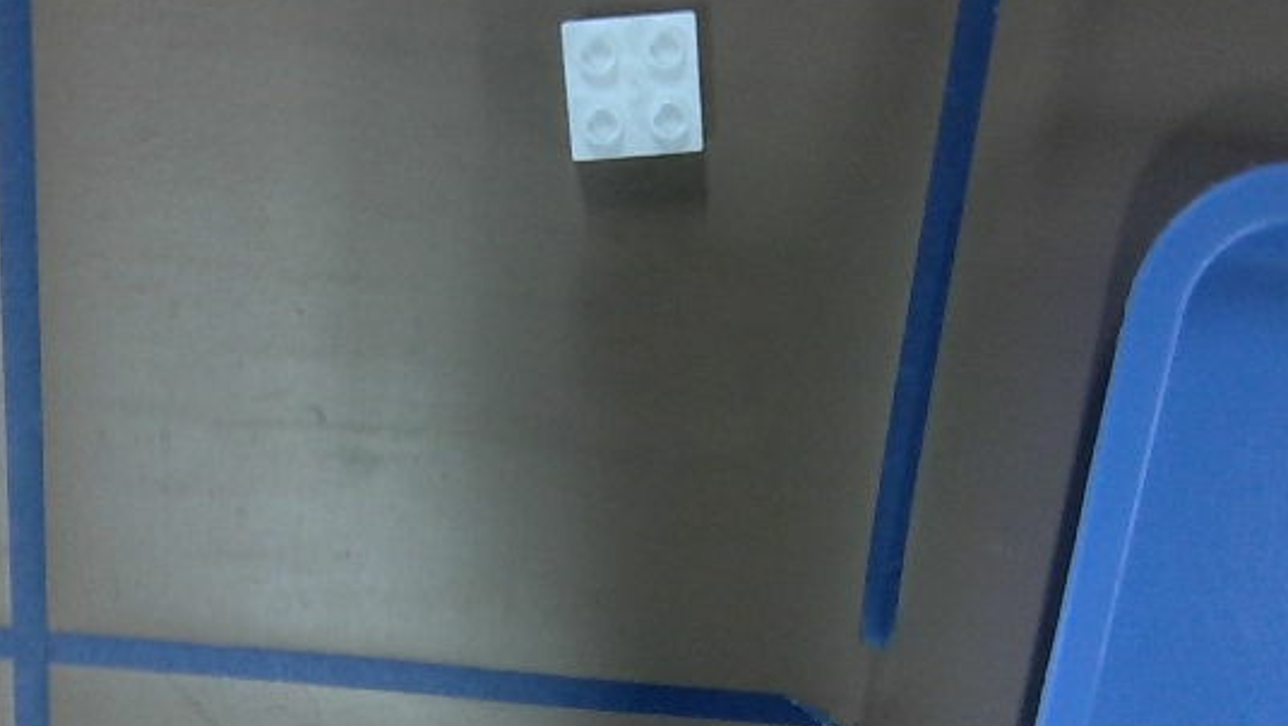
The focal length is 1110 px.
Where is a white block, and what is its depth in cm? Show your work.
Pixel: (628, 66)
Edge pixels: (628, 18), (638, 154)
Size in the image = √((638 - 628)² + (154 - 18)²) = 136 px
Actual size ≈ 3.4 cm
Distance from the camera = focal length · actual size / size in the image = 1110 · 3.4 / 136 = 27.8 cm
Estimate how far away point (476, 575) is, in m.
0.318
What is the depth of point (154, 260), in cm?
29.6
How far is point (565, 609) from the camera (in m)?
0.321
